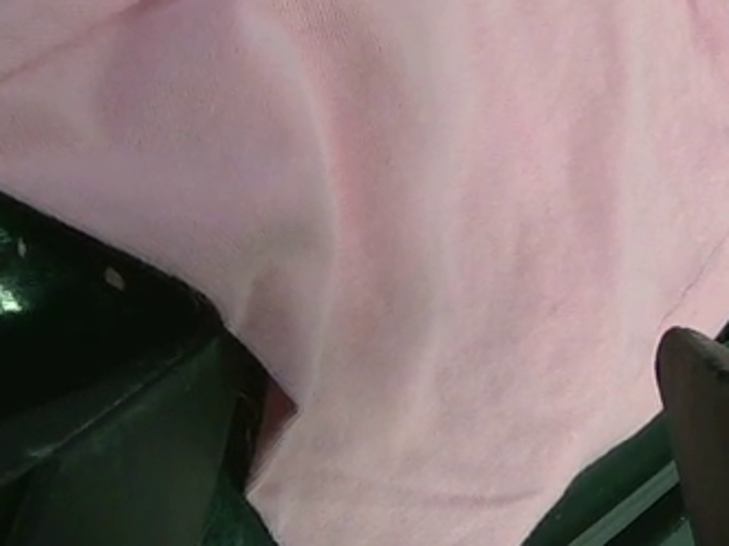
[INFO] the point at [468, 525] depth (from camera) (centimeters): 19
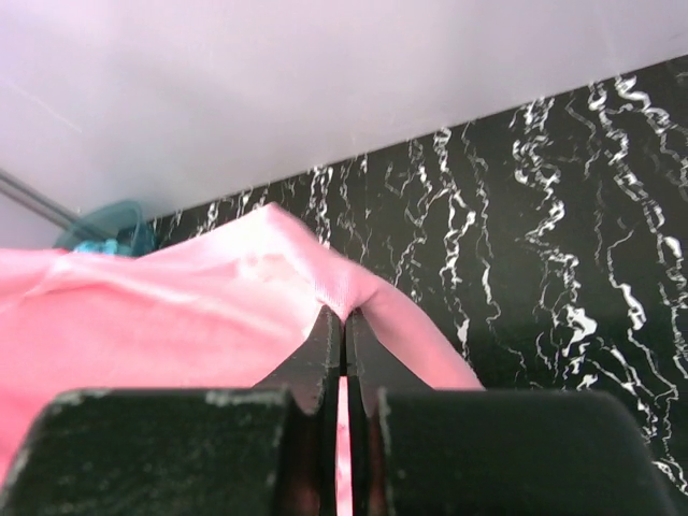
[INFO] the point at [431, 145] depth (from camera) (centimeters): 67
